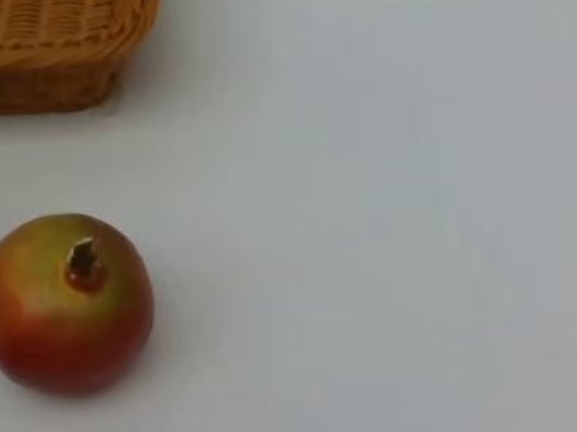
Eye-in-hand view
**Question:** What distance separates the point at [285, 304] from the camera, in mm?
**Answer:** 449 millimetres

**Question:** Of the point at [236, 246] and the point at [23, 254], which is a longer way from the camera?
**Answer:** the point at [236, 246]

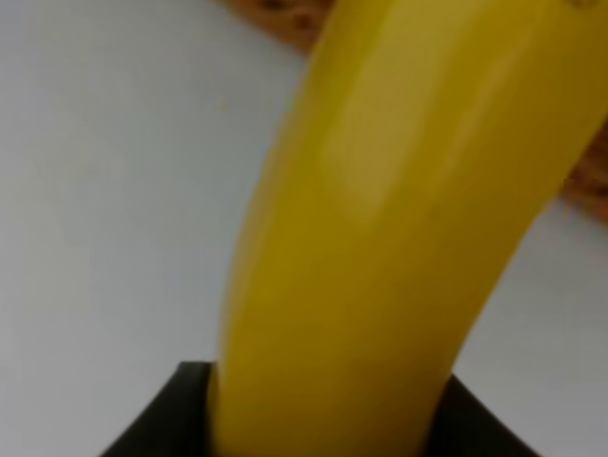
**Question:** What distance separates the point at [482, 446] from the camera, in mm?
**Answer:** 86 millimetres

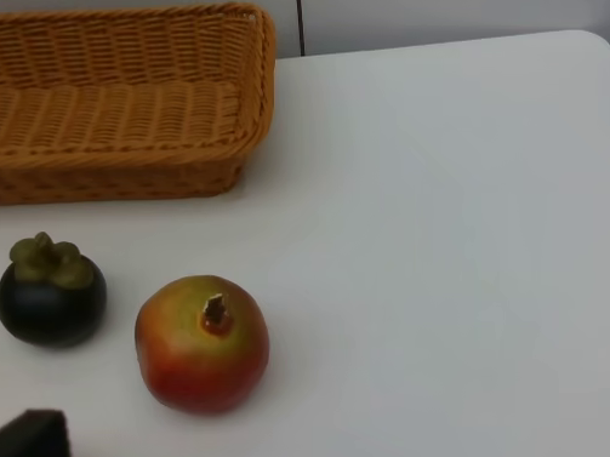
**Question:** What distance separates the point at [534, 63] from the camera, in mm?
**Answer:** 636 millimetres

